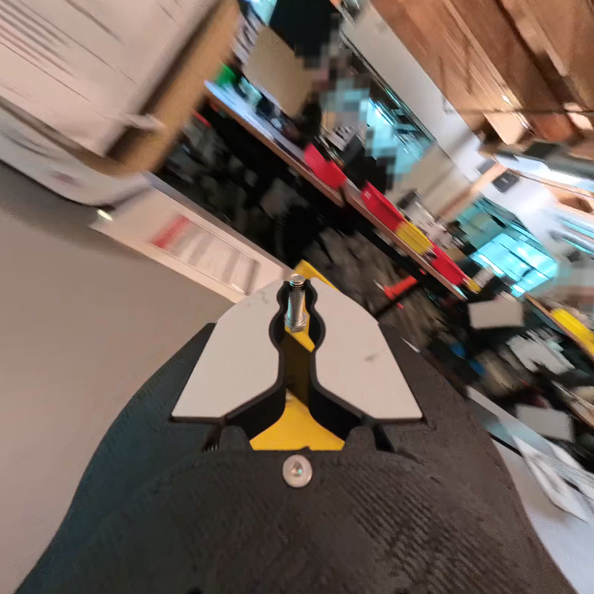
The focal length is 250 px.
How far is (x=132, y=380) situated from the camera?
0.771 ft

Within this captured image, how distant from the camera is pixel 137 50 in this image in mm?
242

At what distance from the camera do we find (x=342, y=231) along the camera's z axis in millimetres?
2185

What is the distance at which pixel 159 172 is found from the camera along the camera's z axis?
1815 mm

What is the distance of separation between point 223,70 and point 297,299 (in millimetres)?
1804

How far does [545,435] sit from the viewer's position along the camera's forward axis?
9.416 ft

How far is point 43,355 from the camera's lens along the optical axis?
0.206 m

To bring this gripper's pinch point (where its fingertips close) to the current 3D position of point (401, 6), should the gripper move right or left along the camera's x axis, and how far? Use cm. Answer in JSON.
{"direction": "right", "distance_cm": 175.3}

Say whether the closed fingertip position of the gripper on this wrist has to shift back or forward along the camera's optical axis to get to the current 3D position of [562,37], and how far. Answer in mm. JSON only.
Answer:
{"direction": "forward", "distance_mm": 2722}

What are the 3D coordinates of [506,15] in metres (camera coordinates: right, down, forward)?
(2.952, -3.962, 3.505)

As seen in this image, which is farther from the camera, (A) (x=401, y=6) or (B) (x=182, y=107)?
(A) (x=401, y=6)

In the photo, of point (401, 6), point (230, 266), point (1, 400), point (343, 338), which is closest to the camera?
point (343, 338)

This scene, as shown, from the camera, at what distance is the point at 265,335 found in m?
0.089

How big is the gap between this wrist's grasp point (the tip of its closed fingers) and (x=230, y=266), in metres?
0.324

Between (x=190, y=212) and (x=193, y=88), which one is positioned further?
(x=190, y=212)

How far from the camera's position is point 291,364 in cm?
31.2

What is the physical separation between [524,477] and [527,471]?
50 mm

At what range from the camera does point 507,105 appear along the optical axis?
445.9 cm

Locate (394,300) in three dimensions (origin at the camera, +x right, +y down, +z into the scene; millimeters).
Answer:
(910, 33, 2330)

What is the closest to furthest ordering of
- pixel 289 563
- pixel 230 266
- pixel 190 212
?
pixel 289 563
pixel 230 266
pixel 190 212

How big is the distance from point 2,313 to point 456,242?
5.476 m

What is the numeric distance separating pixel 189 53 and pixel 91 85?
0.099m

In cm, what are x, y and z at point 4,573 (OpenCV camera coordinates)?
(-16.0, 15.1, 13.7)

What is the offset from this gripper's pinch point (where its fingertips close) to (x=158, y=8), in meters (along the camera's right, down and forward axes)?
(-0.133, -0.270, 0.095)

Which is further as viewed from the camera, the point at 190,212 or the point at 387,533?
the point at 190,212

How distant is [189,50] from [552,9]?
4.844 meters

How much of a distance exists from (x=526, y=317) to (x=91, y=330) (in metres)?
3.666
